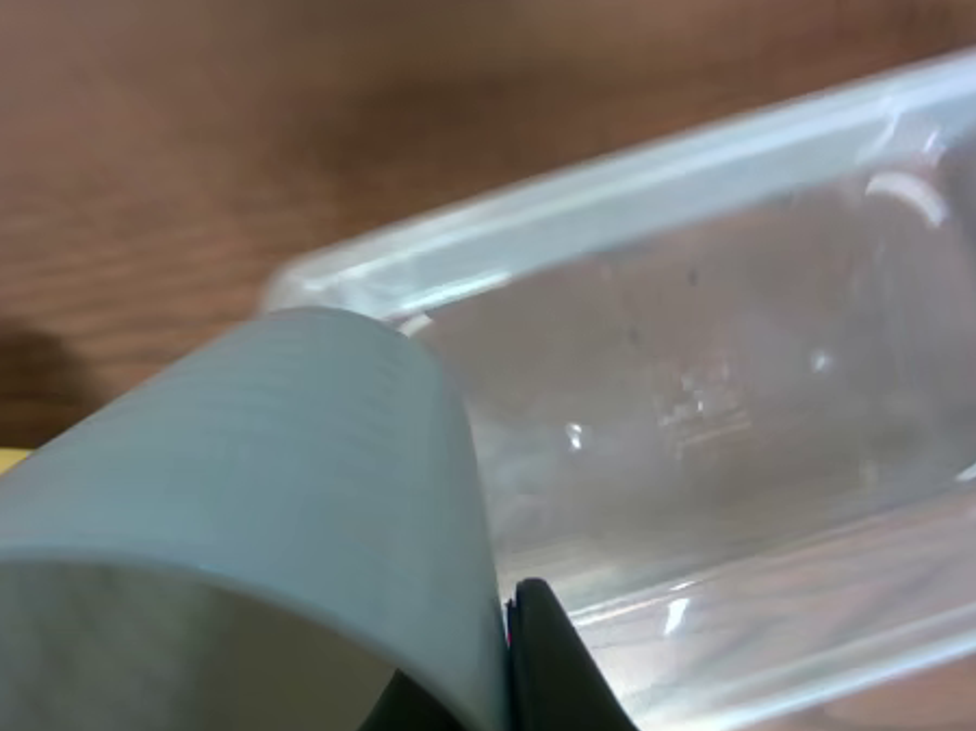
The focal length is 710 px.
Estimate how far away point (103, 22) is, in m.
0.326
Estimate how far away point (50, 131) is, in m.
0.325
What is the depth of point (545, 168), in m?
0.328
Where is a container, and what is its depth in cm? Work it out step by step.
Location: (797, 328)
Edge pixels: (708, 129), (885, 678)
Span in the image = √((885 - 708)² + (678 - 129)²) = 577 px
Physical span ≈ 27.0 cm
Distance = focal length · physical span / span in the image = 710 · 27.0 / 577 = 33.2 cm
